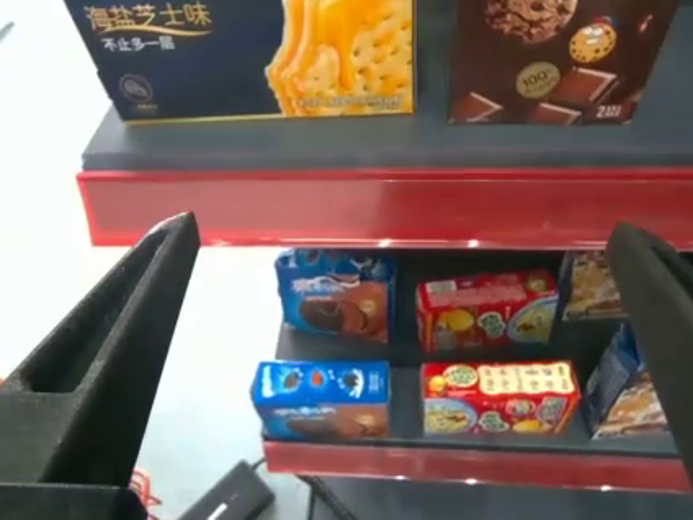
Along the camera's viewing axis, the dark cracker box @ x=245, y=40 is 24.3 centimeters out.
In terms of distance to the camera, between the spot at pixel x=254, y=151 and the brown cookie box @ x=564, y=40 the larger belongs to the spot at pixel x=254, y=151.
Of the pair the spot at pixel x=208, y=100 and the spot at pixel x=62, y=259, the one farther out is the spot at pixel x=62, y=259.
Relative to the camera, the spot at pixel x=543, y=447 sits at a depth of 54.8 centimeters.
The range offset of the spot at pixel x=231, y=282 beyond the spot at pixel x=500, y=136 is 104.5 centimeters.
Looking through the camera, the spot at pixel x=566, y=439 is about 54.9 centimeters away.
